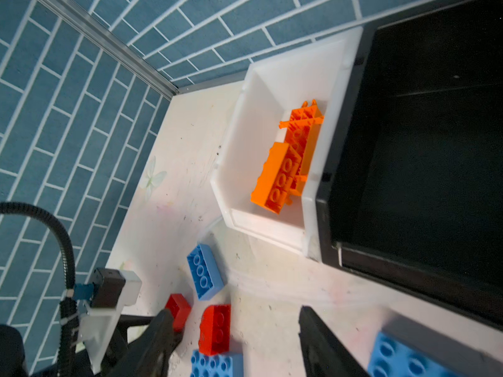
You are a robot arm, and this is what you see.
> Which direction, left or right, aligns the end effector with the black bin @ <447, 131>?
The black bin @ <447, 131> is positioned to the gripper's right.
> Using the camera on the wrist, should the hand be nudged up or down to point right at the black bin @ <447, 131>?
From the wrist cam's viewpoint, getting the tool on the black bin @ <447, 131> means going up.
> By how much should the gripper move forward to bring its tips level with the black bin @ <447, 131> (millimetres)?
Moving straight along its axis, the tool tip reaches the level of the black bin @ <447, 131> after 119 mm.
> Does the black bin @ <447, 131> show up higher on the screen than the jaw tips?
Yes.
